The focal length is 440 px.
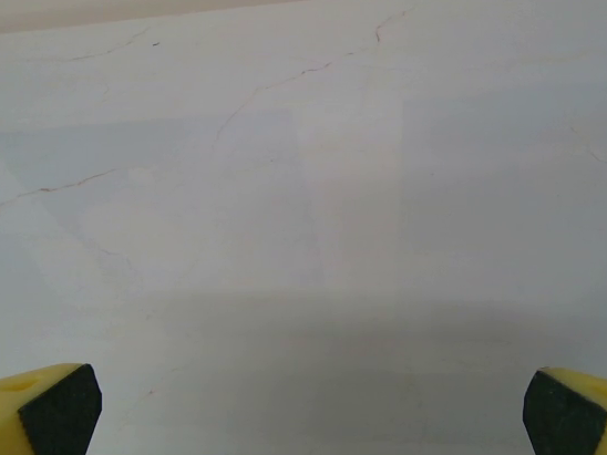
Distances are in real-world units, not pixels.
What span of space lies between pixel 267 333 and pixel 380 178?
10.3 centimetres

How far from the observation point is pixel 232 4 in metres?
0.408

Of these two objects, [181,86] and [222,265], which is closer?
[222,265]

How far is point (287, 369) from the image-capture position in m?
0.173

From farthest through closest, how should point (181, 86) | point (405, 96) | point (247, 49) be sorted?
point (247, 49) > point (181, 86) > point (405, 96)

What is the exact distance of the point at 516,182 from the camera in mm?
217

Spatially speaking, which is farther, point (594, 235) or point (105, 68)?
point (105, 68)

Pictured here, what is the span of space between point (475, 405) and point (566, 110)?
18.3cm

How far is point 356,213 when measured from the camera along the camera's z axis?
0.722ft

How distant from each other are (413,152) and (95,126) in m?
0.218

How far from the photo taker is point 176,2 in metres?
0.412

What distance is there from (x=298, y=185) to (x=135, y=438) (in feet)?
0.464

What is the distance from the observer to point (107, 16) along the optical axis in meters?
0.428

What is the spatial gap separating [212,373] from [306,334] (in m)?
0.041

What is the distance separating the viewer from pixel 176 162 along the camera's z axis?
0.874 ft

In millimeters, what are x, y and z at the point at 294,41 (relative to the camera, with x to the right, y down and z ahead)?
(-7, -145, 340)

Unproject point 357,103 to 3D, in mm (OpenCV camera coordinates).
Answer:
(34, -79, 278)

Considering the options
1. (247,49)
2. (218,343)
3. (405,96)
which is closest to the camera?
(218,343)

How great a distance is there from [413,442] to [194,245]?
0.445 feet

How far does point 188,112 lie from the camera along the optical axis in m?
0.299

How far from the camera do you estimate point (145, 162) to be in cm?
27.1

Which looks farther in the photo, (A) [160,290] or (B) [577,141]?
(B) [577,141]

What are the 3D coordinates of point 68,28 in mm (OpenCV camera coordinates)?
(-229, -194, 423)
